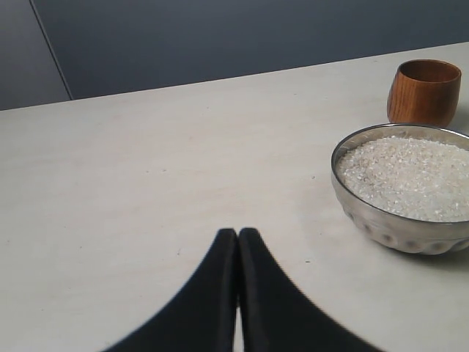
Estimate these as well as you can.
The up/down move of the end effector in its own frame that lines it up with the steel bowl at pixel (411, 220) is 5.9 centimeters down.
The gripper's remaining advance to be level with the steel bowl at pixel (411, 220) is 12.5 centimeters.
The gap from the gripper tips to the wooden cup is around 36.8 centimeters.
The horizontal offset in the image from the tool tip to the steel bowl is 12.4 centimeters to the right.
